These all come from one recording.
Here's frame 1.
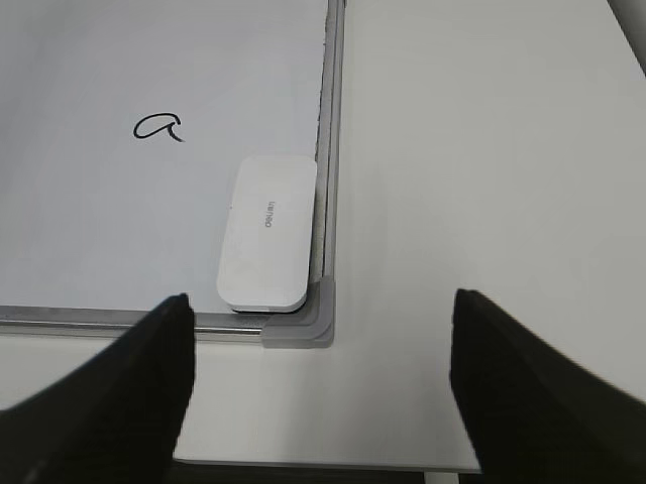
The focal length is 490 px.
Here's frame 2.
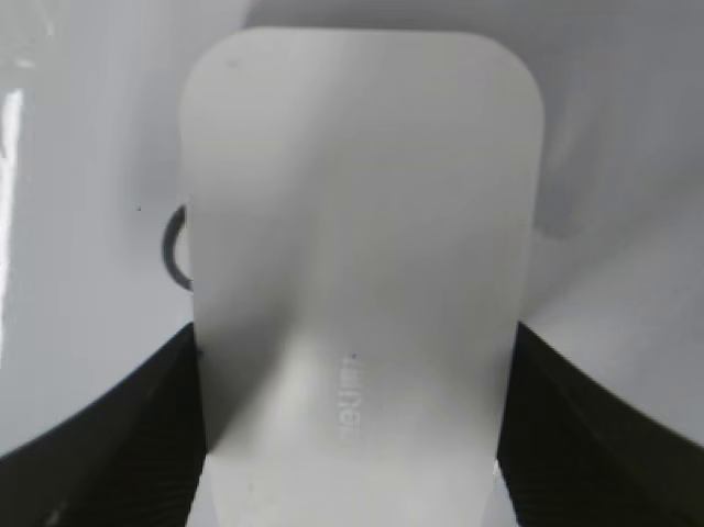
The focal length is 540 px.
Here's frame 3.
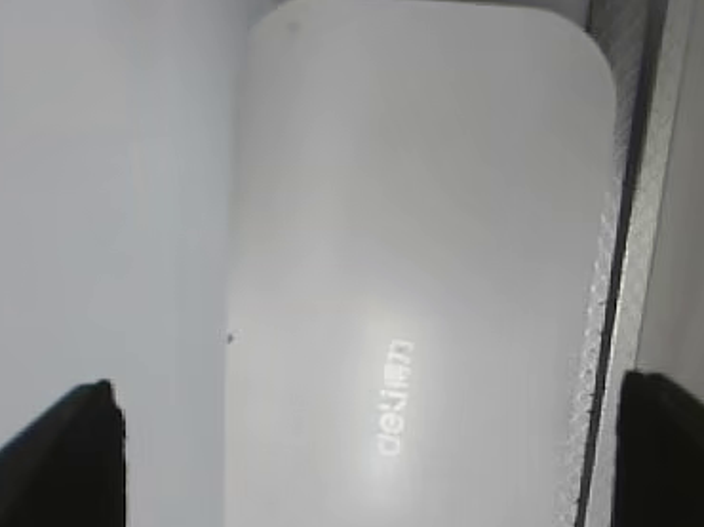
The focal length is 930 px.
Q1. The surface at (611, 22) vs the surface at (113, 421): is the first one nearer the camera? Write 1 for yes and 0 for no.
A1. 0

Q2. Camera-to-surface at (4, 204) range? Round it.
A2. Measured from the camera, the surface at (4, 204) is 20 centimetres away.

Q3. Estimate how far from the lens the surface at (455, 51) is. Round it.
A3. From the look of it, the surface at (455, 51) is 15 centimetres from the camera.

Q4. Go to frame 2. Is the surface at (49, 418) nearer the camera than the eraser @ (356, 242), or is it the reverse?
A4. Depth-wise, of the surface at (49, 418) and the eraser @ (356, 242), the nearer is the eraser @ (356, 242).

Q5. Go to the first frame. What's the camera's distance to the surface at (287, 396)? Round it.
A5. Measured from the camera, the surface at (287, 396) is 34 centimetres away.

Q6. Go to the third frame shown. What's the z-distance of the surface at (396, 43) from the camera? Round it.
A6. The camera is separated from the surface at (396, 43) by 15 centimetres.

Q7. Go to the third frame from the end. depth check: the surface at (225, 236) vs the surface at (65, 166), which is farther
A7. Given the surface at (225, 236) and the surface at (65, 166), the farther one from the lens is the surface at (65, 166).

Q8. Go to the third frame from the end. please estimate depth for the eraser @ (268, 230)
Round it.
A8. The scene depth at the eraser @ (268, 230) is 38 centimetres.

